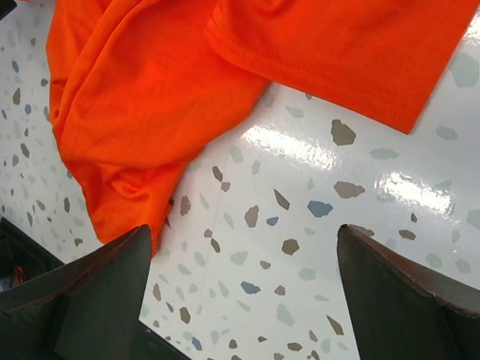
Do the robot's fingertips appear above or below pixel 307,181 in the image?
Below
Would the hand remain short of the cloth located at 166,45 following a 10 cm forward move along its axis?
Yes
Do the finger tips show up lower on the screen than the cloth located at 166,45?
Yes
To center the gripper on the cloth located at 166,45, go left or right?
Left
